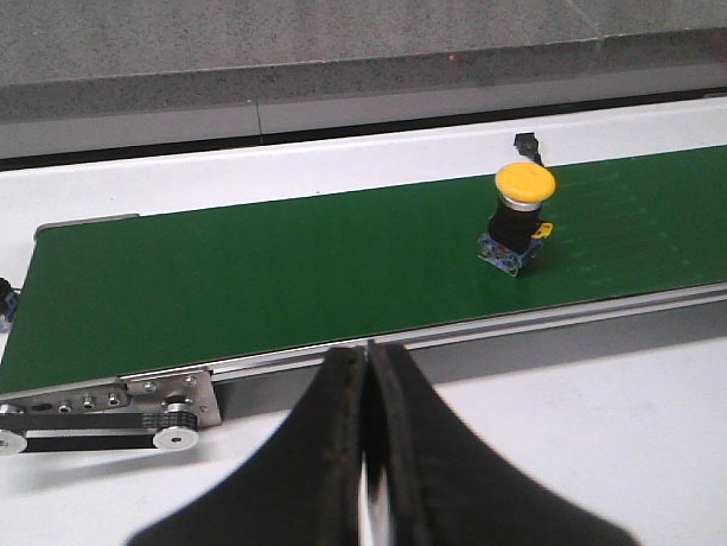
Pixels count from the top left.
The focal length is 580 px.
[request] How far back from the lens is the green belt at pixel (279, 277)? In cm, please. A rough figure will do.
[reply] 42 centimetres.
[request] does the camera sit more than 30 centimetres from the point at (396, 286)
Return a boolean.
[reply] True
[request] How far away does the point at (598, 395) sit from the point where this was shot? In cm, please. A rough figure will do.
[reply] 43 centimetres.
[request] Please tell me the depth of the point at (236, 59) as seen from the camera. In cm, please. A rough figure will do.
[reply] 58 centimetres.
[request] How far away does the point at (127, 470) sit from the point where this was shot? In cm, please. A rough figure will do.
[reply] 39 centimetres.
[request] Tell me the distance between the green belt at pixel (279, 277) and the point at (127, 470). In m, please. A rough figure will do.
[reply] 0.16 metres.
